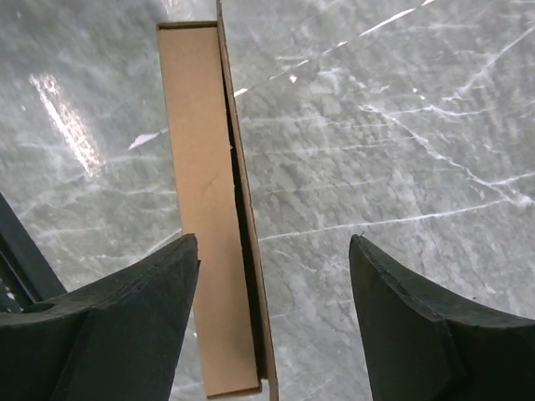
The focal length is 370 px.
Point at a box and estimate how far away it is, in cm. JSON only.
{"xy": [204, 211], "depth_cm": 19.0}
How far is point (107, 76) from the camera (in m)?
0.294
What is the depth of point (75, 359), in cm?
6.4
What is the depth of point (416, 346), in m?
0.074
